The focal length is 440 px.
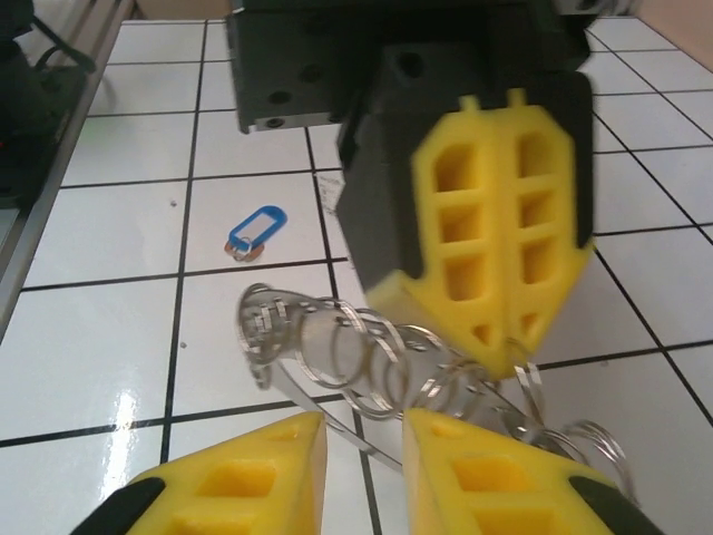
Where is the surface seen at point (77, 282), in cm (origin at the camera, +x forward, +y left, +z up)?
(28.4, 18.2, -0.7)

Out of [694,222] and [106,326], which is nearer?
[106,326]

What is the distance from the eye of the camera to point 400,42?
9.5cm

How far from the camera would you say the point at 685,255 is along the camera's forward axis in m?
0.332

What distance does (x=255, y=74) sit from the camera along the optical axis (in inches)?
3.83

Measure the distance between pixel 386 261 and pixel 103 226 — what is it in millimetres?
291

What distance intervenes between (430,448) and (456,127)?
2.45 inches

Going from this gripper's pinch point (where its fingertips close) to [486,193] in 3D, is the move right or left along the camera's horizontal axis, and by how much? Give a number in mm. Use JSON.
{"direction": "right", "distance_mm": 26}

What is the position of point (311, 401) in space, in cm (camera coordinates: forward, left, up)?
(23.6, 2.4, -7.0)

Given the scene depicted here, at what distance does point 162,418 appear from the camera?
0.233m

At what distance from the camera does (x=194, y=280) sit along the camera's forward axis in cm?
29.1

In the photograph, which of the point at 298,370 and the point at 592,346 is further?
the point at 592,346

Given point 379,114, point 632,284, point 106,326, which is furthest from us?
point 632,284

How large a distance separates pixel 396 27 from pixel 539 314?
71 millimetres

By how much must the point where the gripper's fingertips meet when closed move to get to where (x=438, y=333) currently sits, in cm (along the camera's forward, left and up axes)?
(0.8, -1.7, 2.0)

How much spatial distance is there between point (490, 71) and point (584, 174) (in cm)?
3.2

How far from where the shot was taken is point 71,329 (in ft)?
0.863

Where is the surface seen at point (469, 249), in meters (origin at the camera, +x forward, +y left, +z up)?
(0.096, -0.025, 0.005)

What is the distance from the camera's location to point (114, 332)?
26.3 centimetres

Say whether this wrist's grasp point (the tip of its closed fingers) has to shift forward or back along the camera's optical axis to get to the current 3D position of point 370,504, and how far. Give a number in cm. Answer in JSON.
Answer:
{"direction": "forward", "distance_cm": 12.0}

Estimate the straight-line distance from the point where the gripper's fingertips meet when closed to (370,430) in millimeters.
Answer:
151

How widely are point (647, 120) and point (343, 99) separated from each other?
468 mm

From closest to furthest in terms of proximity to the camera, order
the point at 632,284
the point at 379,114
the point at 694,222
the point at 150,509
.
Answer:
1. the point at 150,509
2. the point at 379,114
3. the point at 632,284
4. the point at 694,222

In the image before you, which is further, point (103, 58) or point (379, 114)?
point (103, 58)

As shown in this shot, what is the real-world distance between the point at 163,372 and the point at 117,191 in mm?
169

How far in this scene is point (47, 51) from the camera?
0.433 m

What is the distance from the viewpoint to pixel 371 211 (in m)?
0.102
